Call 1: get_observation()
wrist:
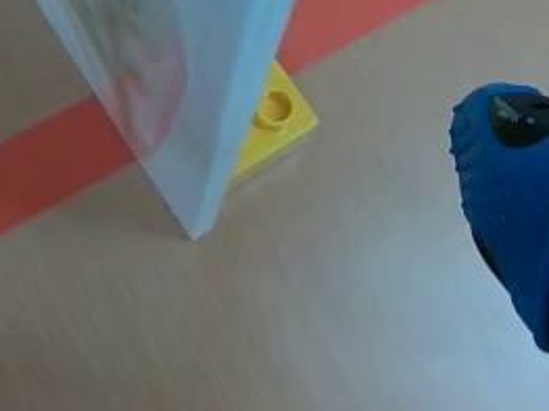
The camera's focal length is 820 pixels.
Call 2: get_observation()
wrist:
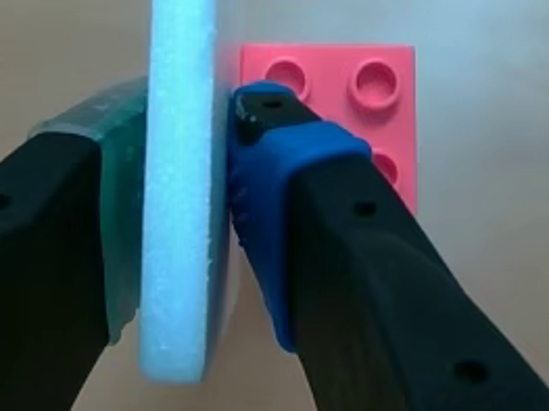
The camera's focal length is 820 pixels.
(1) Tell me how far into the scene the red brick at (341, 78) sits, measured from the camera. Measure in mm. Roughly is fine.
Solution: ~157 mm
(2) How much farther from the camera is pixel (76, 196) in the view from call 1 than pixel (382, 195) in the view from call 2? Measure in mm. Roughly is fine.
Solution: 104 mm
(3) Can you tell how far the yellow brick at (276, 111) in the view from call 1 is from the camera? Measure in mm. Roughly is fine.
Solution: ~196 mm
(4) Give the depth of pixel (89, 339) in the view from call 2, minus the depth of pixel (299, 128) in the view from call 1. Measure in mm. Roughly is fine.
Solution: -91 mm
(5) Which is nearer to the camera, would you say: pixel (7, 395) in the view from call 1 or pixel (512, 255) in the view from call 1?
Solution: pixel (512, 255) in the view from call 1
